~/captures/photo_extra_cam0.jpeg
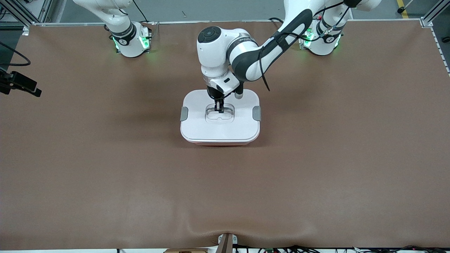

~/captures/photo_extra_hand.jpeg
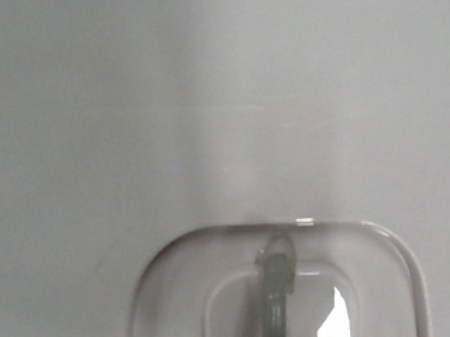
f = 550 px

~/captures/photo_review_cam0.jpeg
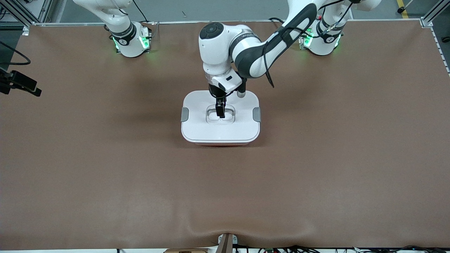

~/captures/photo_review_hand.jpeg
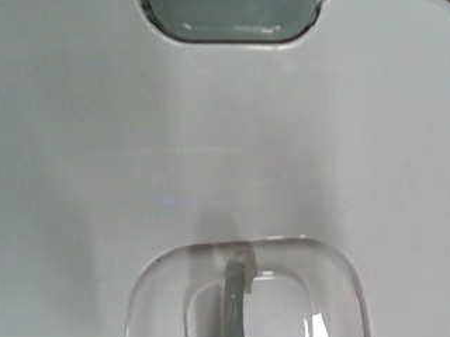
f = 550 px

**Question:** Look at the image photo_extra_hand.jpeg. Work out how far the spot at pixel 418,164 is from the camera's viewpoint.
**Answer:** Looks like 0.170 m.

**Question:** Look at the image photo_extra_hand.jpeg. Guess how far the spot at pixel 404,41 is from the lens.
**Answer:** That's 0.169 m.

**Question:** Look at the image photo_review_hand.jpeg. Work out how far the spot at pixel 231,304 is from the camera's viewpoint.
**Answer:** I'd estimate 0.210 m.

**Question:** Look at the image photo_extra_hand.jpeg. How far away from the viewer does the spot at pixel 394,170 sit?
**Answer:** I'd say 0.171 m.

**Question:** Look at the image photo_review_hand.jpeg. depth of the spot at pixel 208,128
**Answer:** That's 0.207 m.

